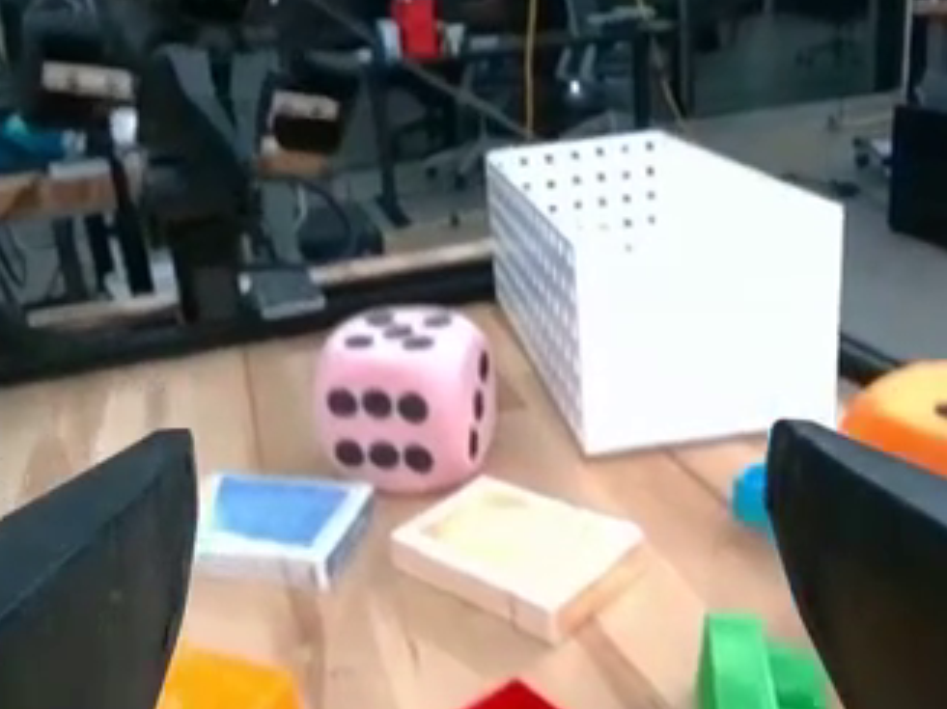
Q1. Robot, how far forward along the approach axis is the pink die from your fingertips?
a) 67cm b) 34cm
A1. b)

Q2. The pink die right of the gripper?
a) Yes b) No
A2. b)

